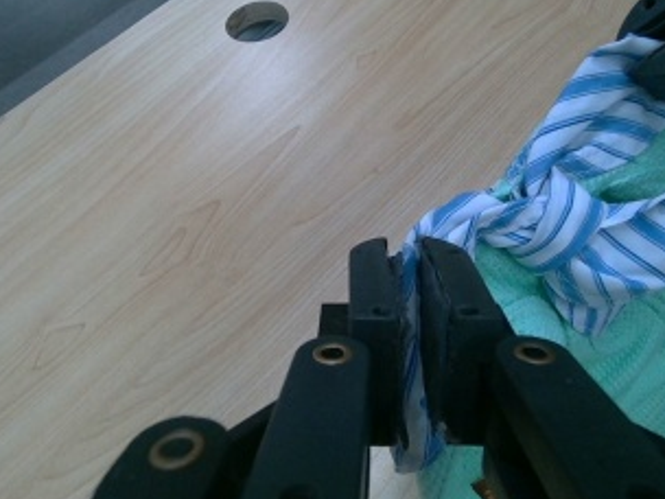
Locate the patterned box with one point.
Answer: Not visible.
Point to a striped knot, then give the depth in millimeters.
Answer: (558, 213), 98mm
